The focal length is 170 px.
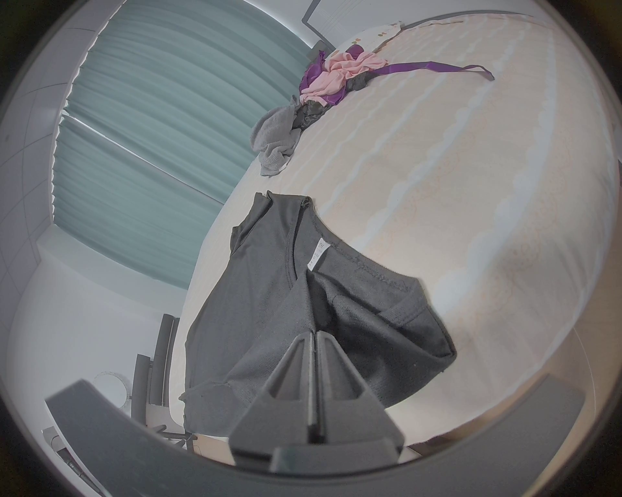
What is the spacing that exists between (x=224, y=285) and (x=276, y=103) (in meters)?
1.656

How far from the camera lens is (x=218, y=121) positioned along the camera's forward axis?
46.11 inches

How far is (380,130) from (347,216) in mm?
132

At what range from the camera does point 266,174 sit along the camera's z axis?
441mm

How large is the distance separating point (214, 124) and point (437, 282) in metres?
1.840

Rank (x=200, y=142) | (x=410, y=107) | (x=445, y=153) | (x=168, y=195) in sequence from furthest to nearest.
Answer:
(x=168, y=195) → (x=200, y=142) → (x=410, y=107) → (x=445, y=153)

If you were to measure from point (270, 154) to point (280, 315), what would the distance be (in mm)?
377

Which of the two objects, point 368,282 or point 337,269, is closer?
point 368,282

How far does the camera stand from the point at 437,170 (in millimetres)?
106

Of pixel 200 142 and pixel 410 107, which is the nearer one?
pixel 410 107

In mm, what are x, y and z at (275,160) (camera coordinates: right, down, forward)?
(-85, -214, 377)

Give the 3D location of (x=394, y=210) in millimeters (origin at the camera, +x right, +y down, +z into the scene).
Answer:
(67, -30, 124)

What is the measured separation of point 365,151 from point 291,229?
0.450 feet

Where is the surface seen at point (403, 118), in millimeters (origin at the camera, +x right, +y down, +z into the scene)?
(113, -157, 155)

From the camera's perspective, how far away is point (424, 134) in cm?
12.7

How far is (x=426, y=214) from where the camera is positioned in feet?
0.337

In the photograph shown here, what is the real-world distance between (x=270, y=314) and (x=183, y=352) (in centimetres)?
61.7

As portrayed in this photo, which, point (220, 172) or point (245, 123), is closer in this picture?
point (245, 123)

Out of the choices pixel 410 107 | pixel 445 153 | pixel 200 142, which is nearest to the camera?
pixel 445 153

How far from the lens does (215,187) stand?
5.009 feet

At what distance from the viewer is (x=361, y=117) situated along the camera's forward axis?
0.228 meters

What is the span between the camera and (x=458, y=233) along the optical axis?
0.269 feet

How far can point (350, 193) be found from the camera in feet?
0.569
